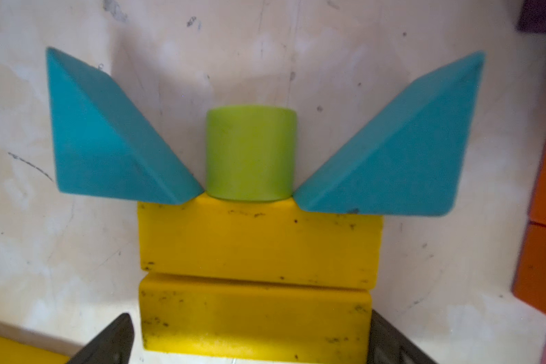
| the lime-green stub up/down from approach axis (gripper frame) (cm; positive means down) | -6.5 |
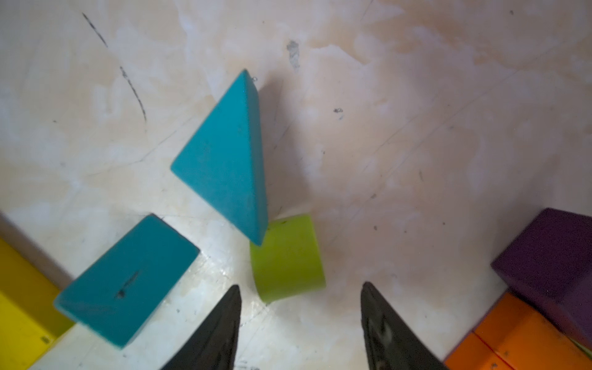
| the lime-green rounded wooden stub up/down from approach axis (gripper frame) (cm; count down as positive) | -2.1 |
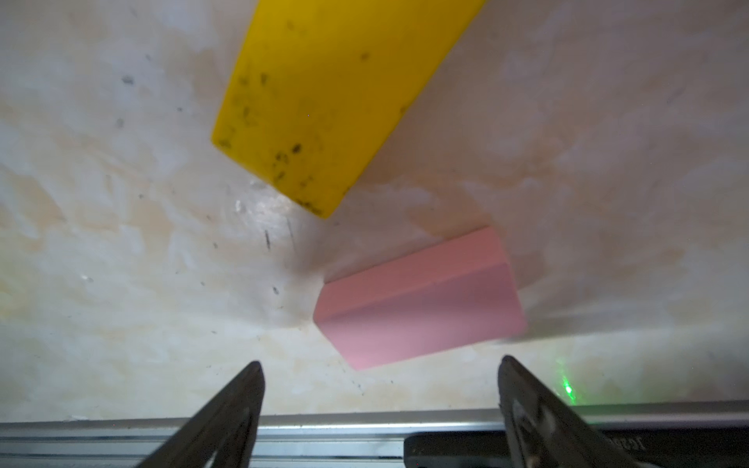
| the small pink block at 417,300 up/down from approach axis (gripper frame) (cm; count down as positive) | -3.6 |
